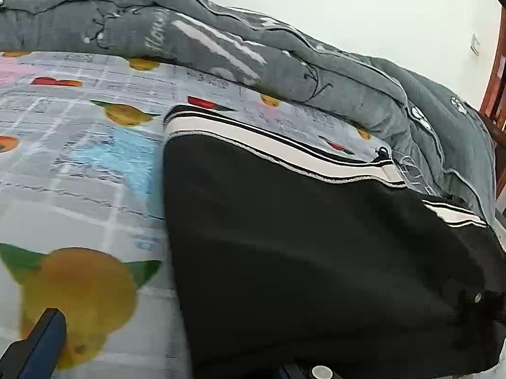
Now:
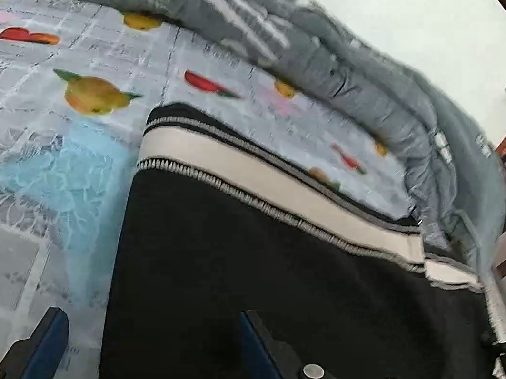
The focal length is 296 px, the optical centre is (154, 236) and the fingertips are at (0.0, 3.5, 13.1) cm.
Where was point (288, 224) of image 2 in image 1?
[272, 162]
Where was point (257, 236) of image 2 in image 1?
[253, 170]
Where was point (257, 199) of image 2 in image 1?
[249, 147]
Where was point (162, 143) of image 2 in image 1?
[180, 125]
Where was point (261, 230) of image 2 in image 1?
[255, 165]
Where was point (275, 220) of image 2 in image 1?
[263, 160]
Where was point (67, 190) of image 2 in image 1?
[127, 162]
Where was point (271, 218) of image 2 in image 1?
[260, 158]
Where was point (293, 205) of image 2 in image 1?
[277, 153]
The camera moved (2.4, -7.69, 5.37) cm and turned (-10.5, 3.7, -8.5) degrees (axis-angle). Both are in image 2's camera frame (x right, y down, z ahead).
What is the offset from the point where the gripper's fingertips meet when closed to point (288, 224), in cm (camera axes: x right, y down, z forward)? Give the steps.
Match in image 1: (272, 162)
Lens distortion: noticeable, but triangulation still works here
Corrected for the turn = (272, 162) rotated by (10.5, -3.7, 8.5) degrees = (271, 122)
Shift in y = 122 - 224 = -102 px
Pixels from centre = 122 - 236 = -114 px
Depth = (focal length · move down - pixels from centre · move ahead) / shift = (296 · (-7.69) - (-114) · 5.37) / (-102) = (-2276.24 - (-612.18)) / (-102) = -1664.06 / (-102) = 16.3 cm
Right of the camera ≈ 8.0 cm
Down from the camera ≈ -0.8 cm
From the fingertips = (right, down, depth) - fingertips = (8.0, -0.8, 16.3) - (0.0, 3.5, 13.1) = (8.0, -4.3, 3.2) cm
Between the fingers? no
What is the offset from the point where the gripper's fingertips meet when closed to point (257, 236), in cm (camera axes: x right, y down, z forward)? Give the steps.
Match in image 1: (253, 170)
Lens distortion: small
Corrected for the turn = (253, 170) rotated by (10.5, -3.7, 8.5) degrees = (250, 127)
Shift in y = 127 - 236 = -109 px
Pixels from centre = 127 - 236 = -109 px
Depth = (focal length · move down - pixels from centre · move ahead) / shift = (296 · (-7.69) - (-109) · 5.37) / (-109) = (-2276.24 - (-585.33)) / (-109) = -1690.91 / (-109) = 15.5 cm
Right of the camera ≈ 5.7 cm
Down from the camera ≈ 0.0 cm
From the fingertips = (right, down, depth) - fingertips = (5.7, 0.0, 15.5) - (0.0, 3.5, 13.1) = (5.7, -3.5, 2.4) cm
Between the fingers? no
